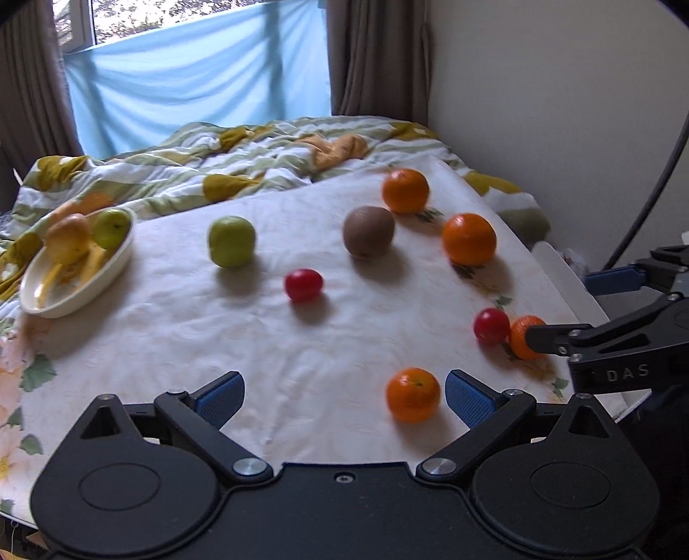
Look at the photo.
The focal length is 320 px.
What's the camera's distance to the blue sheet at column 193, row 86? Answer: approx. 112.1 cm
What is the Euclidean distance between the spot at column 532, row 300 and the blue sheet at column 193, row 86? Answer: approx. 157.1 cm
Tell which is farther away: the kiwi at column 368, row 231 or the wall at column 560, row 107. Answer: the wall
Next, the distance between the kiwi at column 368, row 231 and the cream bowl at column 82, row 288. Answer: approx. 29.4 cm
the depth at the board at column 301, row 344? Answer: approx. 24.5 cm
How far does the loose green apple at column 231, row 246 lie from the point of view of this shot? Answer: approx. 28.5 cm
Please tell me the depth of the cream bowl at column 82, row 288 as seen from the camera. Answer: approx. 24.3 cm
